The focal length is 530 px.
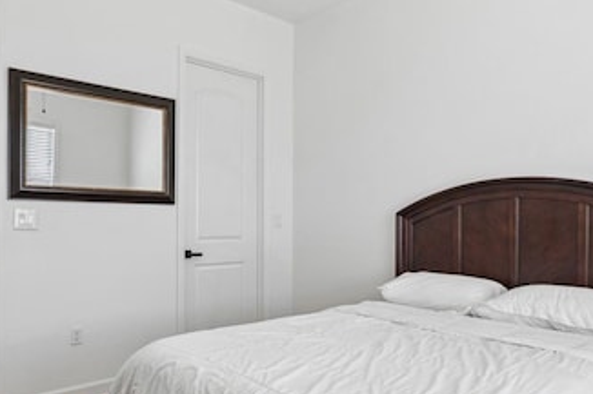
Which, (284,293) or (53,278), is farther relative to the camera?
(284,293)

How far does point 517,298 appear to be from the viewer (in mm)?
2504

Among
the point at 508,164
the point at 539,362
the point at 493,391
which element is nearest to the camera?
the point at 493,391

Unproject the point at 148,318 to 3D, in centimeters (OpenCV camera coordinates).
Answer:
(-97, 80, 343)

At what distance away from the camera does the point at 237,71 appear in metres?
4.05

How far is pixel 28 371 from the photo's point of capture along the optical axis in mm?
2926

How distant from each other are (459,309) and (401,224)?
87 cm

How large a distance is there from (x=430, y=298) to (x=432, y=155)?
0.99 meters

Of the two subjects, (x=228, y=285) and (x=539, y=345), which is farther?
(x=228, y=285)

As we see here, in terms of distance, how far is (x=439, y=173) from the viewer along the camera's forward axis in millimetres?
3339

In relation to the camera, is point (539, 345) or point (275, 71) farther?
point (275, 71)

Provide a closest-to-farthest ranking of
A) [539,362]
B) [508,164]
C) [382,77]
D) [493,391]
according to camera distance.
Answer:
[493,391]
[539,362]
[508,164]
[382,77]

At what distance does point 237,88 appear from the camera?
4.11 m

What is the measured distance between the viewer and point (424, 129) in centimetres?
344

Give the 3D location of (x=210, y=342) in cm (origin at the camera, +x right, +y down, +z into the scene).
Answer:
(-33, 56, 199)

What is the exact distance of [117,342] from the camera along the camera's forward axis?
10.8 ft

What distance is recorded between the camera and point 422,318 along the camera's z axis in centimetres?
253

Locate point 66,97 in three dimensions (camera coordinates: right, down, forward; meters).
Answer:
(-1.34, -0.58, 3.13)

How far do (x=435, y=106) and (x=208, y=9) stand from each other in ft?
5.72

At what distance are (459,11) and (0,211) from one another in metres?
2.88

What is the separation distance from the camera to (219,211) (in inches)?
155

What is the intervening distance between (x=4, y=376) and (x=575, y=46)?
11.5 ft

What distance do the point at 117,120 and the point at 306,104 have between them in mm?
1555
